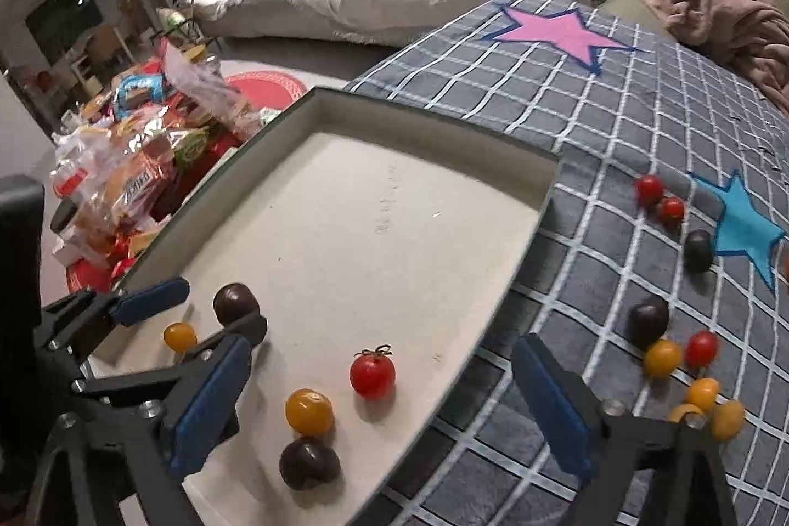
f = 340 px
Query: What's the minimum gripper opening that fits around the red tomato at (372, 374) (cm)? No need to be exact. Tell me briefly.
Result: The red tomato at (372, 374) is roughly 2 cm across.
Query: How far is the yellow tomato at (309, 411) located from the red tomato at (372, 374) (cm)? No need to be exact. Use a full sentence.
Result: Measured in 3D, the distance from the yellow tomato at (309, 411) to the red tomato at (372, 374) is 3 cm.
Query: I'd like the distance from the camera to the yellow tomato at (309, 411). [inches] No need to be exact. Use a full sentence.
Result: Measured from the camera, the yellow tomato at (309, 411) is 5 in away.
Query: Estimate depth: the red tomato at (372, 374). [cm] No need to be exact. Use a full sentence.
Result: The estimated depth of the red tomato at (372, 374) from the camera is 14 cm.
